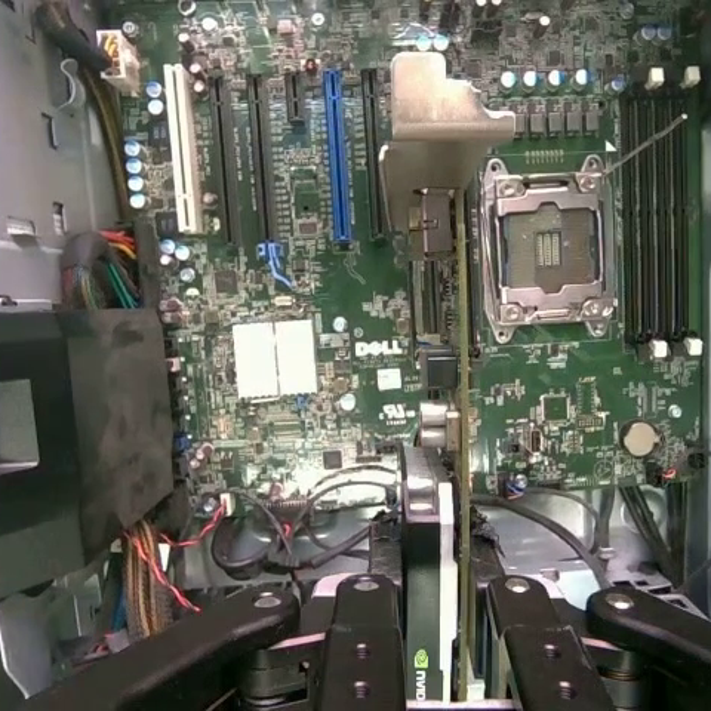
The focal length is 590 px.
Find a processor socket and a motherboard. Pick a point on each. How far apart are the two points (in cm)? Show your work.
Processor socket: at (547, 252), depth ≈ 33.0 cm
Motherboard: at (310, 326), depth ≈ 32.7 cm
Difference in the image plane ≈ 14.0 cm
Depth difference = 33.0 - 32.7 = 0.3 cm
Straight-line distance = √(difference in the image plane² + depth difference²) = √(14.0² + 0.3²) = 14.0 cm
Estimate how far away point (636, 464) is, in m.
0.349
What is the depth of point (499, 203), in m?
0.324
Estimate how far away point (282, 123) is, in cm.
31.7
